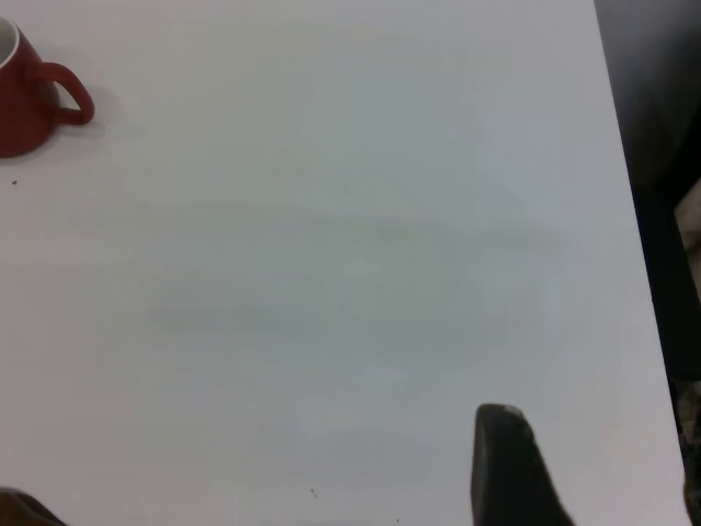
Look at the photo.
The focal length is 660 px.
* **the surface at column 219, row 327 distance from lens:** 50 centimetres
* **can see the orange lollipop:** false
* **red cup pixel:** column 27, row 104
